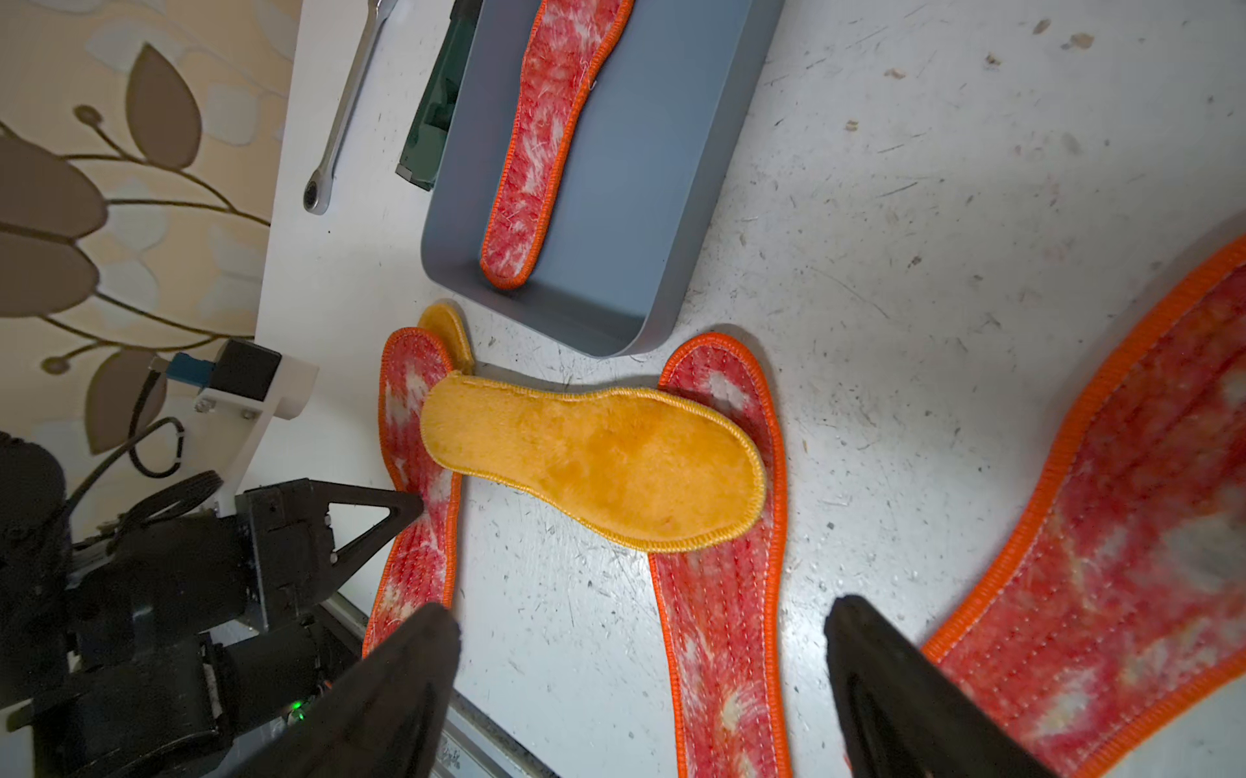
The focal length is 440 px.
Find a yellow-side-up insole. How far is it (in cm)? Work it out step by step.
Position in the image: (642, 463)
Edges: (573, 517), (613, 389)
Apparent size = √((613 - 573)² + (517 - 389)²) = 134 px
Physical size ≈ 7.2 cm
Depth = focal length · physical size / apparent size = 440 · 7.2 / 134 = 23.6 cm
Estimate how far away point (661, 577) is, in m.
0.22
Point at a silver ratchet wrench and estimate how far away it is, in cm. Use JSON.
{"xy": [317, 190], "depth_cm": 42.9}
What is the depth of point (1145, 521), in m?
0.14
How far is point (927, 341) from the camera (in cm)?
18.0
